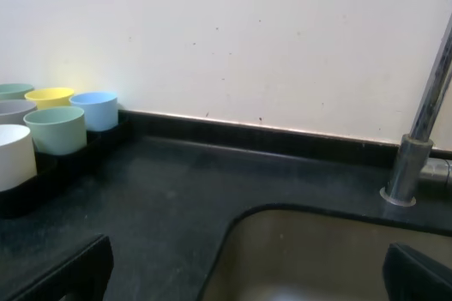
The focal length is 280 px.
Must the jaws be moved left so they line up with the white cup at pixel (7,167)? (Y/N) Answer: Y
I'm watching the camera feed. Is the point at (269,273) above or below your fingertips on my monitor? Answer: below
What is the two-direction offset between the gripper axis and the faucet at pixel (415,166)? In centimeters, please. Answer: right: 20.4 centimeters, down: 10.5 centimeters
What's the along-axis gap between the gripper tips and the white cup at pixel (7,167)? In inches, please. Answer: about 7.9 inches
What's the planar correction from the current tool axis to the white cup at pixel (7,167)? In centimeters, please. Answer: left: 28.8 centimeters, down: 9.1 centimeters
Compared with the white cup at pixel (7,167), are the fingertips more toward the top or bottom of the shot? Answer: bottom
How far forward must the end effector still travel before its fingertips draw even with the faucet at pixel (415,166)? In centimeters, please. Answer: about 23.7 centimeters
